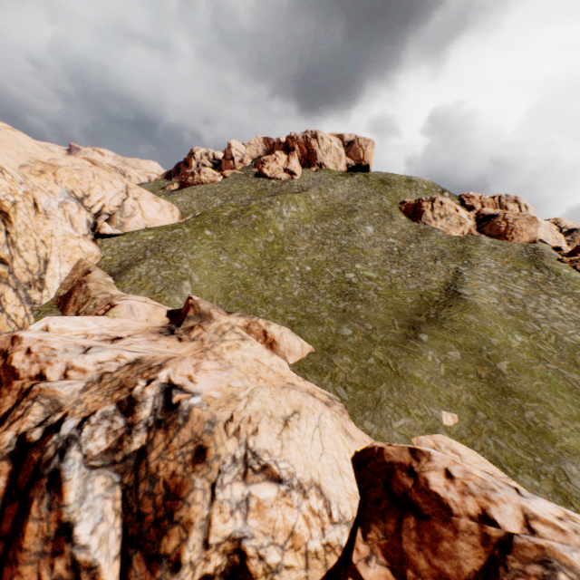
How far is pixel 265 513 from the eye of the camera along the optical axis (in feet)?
29.2

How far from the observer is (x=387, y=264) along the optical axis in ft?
135

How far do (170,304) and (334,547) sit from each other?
2265 centimetres

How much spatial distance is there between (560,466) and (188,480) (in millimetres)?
18254

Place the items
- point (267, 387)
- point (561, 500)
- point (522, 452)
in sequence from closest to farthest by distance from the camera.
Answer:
point (267, 387) → point (561, 500) → point (522, 452)

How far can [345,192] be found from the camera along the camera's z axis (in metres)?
69.9

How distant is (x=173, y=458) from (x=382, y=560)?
7.17 meters

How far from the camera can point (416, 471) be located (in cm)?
1028

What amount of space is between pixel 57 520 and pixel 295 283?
29.4 metres

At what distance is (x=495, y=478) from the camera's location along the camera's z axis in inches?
392

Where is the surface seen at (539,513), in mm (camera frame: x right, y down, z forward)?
(7493, 6704, 8703)

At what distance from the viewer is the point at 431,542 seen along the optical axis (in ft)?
28.5

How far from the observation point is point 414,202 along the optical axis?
62531 millimetres

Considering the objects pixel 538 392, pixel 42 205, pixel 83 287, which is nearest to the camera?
pixel 538 392

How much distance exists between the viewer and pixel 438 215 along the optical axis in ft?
191

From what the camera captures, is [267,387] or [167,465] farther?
[267,387]

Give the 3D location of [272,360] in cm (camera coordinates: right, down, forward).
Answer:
(-131, 521, 2150)

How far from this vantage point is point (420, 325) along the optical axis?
26.8 meters

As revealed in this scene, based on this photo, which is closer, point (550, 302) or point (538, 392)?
point (538, 392)

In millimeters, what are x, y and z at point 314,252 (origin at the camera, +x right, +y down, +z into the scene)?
(3618, -5666, 43688)

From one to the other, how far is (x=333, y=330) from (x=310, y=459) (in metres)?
16.8

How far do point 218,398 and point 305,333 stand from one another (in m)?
15.8
